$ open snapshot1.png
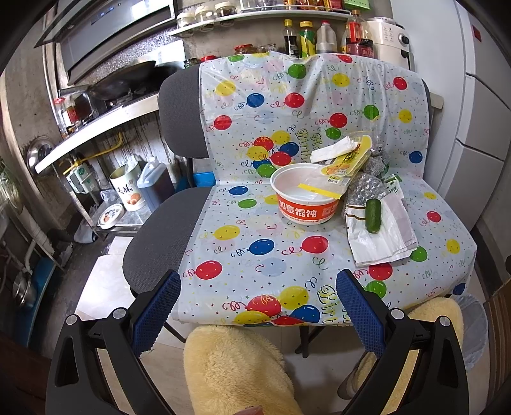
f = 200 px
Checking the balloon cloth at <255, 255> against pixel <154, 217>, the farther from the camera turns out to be pixel <154, 217>.
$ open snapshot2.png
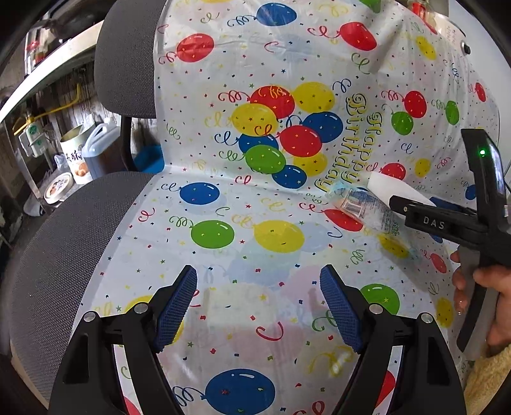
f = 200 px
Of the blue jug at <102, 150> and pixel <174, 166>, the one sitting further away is the blue jug at <102, 150>.
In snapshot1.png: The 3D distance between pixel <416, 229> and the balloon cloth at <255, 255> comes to 35.7 cm.
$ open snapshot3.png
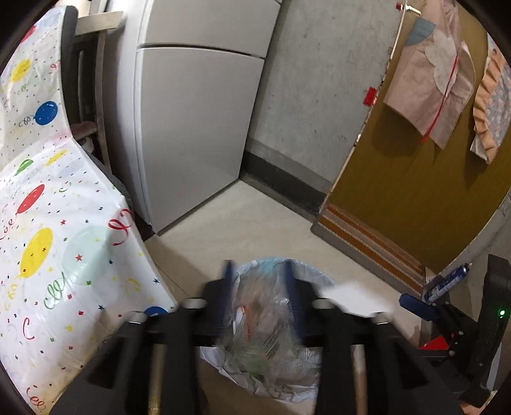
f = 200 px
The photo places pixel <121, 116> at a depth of 39.5 cm.
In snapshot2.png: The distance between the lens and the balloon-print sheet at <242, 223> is 20.2 cm.
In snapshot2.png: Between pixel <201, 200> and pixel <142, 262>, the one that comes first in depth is pixel <142, 262>.
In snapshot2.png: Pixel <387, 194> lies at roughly 21.8 cm from the camera.
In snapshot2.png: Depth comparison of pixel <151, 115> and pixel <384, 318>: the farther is pixel <151, 115>.
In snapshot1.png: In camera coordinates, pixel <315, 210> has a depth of 32.3 cm.
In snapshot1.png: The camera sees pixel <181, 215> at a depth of 45.5 cm.
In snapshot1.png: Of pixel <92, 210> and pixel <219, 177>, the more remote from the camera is pixel <92, 210>.
